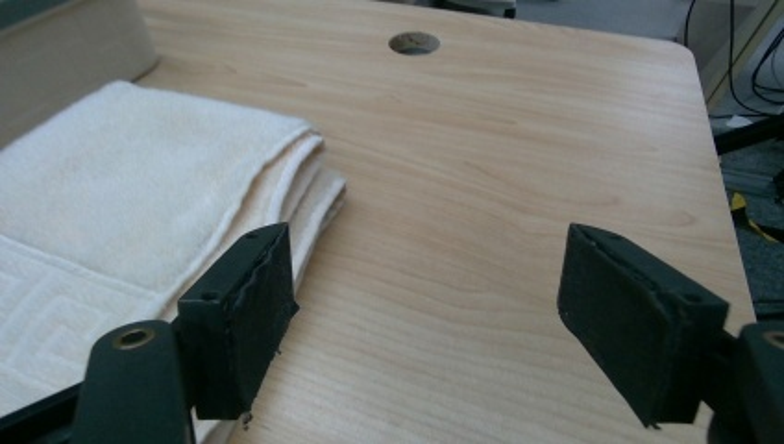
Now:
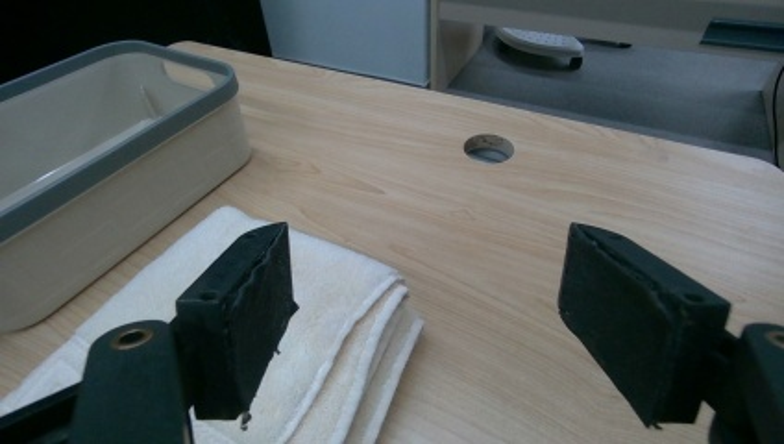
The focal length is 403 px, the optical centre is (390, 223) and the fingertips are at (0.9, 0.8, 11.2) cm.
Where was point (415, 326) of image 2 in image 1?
[335, 183]
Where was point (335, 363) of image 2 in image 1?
[241, 206]
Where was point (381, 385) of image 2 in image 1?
[299, 233]
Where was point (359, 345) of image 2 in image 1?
[270, 187]
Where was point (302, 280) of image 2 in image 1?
[206, 137]
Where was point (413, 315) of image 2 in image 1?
[332, 172]
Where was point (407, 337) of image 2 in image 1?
[327, 191]
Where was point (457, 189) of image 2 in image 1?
[382, 78]
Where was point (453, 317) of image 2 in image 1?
[378, 183]
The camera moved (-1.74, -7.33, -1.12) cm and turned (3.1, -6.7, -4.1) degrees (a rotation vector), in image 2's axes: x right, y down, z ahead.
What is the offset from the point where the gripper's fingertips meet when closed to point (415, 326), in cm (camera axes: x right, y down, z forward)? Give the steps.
In image 1: (335, 183)
Lens distortion: small
Without the rotation = (335, 183) rotated by (-3.1, 6.7, 4.1) degrees = (385, 203)
Shift in y = 203 − 326 = -123 px
Pixels from centre = 203 − 223 = -20 px
Depth = (focal length × move down − pixels from centre × move ahead) / shift = (403 × (-7.33) − (-20) × (-1.12)) / (-123) = (-2953.99 − 22.4) / (-123) = -2976.39 / (-123) = 24.2 cm
Right of the camera = (x − centre x) × depth / focal length = (415 − 390) × 24.2 / 403 = 1.5 cm
Down from the camera = (y − centre y) × depth / focal length = (326 − 223) × 24.2 / 403 = 6.2 cm
Offset = (right, down, depth) − fingertips = (1.5, 6.2, 24.2) − (0.9, 0.8, 11.2) = (0.6, 5.4, 13.0) cm
If I closed now, would that point be between the fingertips? no
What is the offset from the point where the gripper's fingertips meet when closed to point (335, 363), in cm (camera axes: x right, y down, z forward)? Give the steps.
In image 1: (241, 206)
Lens distortion: small
Without the rotation = (241, 206) rotated by (-3.1, 6.7, 4.1) degrees = (293, 219)
Shift in y = 219 − 363 = -144 px
Pixels from centre = 219 − 223 = -4 px
Depth = (focal length × move down − pixels from centre × move ahead) / shift = (403 × (-7.33) − (-4) × (-1.12)) / (-144) = (-2953.99 − 4.48) / (-144) = -2958.47 / (-144) = 20.5 cm
Right of the camera = (x − centre x) × depth / focal length = (335 − 390) × 20.5 / 403 = -2.8 cm
Down from the camera = (y − centre y) × depth / focal length = (363 − 223) × 20.5 / 403 = 7.1 cm
Offset = (right, down, depth) − fingertips = (-2.8, 7.1, 20.5) − (0.9, 0.8, 11.2) = (-3.7, 6.3, 9.3) cm
If I closed now, would that point be between the fingertips? no
